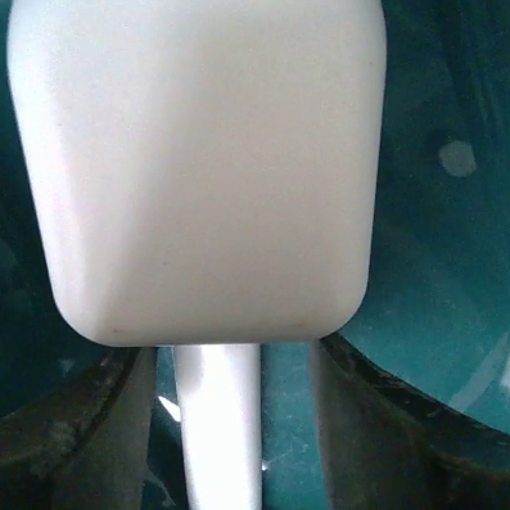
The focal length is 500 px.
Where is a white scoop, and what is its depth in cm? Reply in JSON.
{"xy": [198, 84], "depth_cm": 8.8}
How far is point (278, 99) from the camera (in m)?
0.088
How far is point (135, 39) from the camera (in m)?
0.085
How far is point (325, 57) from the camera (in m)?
0.086
